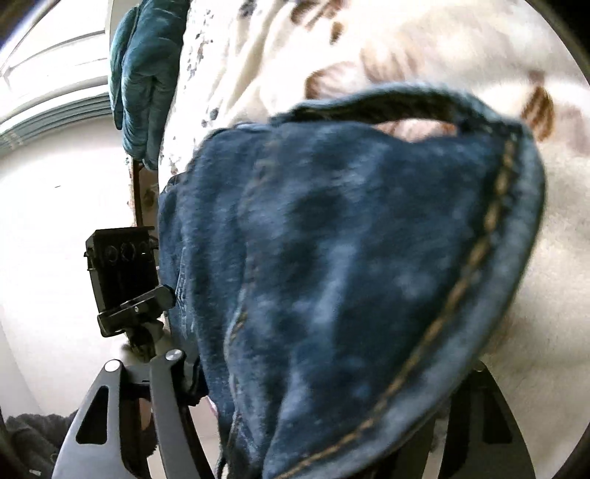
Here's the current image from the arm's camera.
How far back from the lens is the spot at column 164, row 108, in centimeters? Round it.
About 57 cm.
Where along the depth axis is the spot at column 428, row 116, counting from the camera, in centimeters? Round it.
Maybe 5 cm.
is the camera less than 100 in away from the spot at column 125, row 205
Yes.
